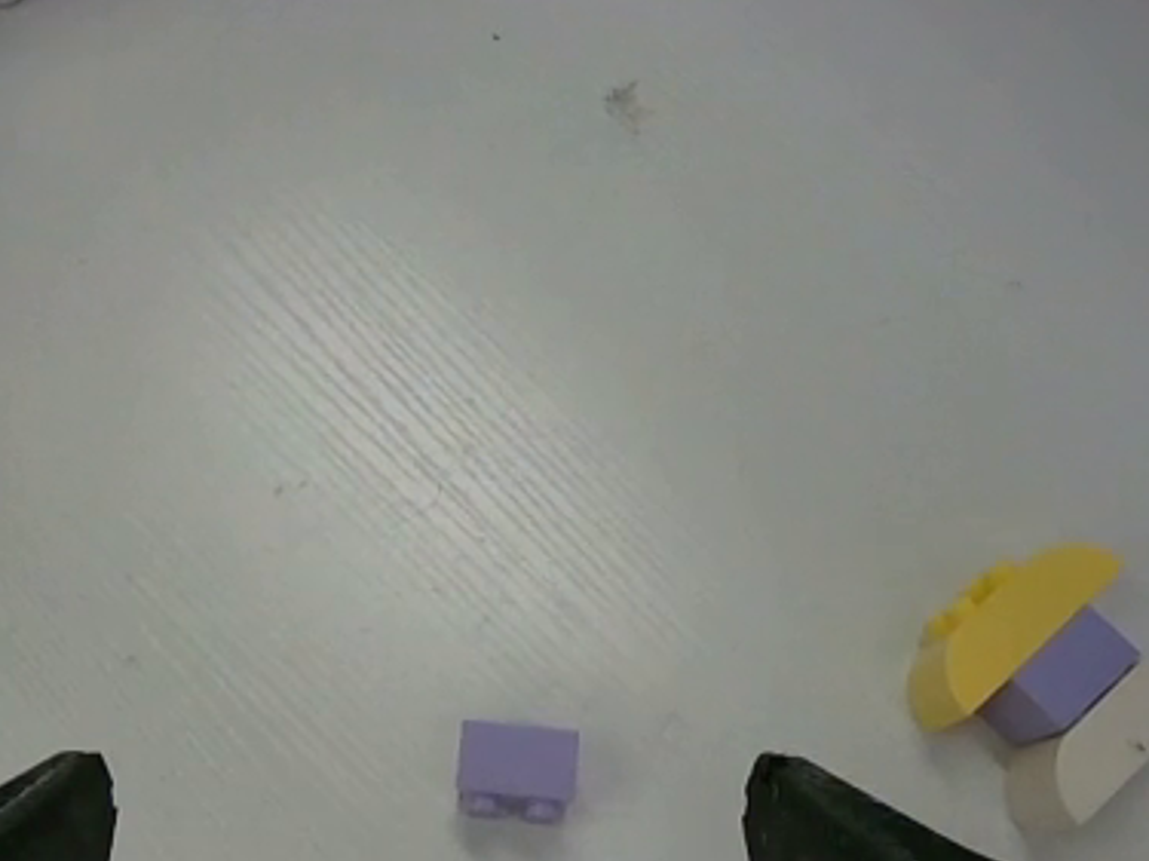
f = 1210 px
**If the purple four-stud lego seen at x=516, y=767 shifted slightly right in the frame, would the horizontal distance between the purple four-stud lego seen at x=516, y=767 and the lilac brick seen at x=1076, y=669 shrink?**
yes

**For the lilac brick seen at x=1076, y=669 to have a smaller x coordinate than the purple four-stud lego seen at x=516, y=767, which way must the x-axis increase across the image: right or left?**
left

